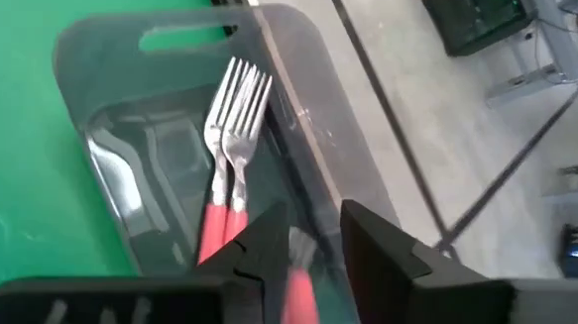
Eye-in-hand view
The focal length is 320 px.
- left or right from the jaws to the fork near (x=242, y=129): Left
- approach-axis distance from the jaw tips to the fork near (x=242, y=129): 11.2 centimeters
